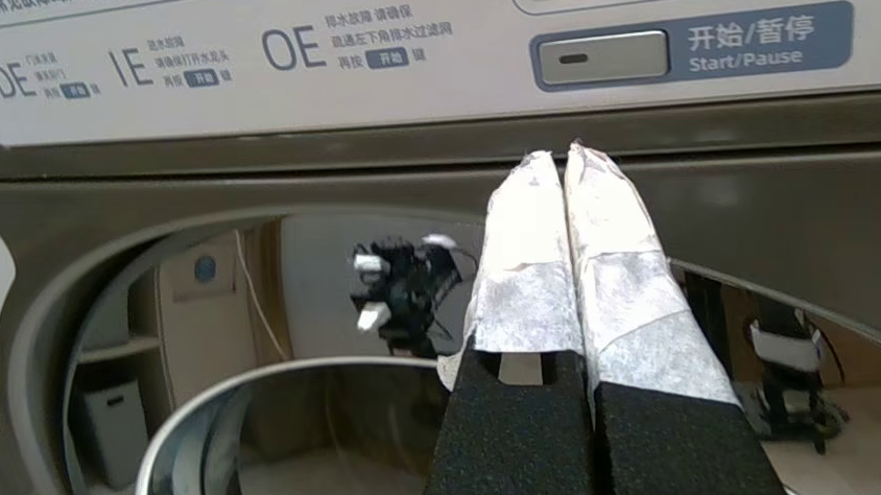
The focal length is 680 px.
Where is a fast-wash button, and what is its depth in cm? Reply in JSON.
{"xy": [631, 54], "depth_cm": 15.8}
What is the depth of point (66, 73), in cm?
21.0
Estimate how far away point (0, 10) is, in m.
0.20
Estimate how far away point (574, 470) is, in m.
0.07
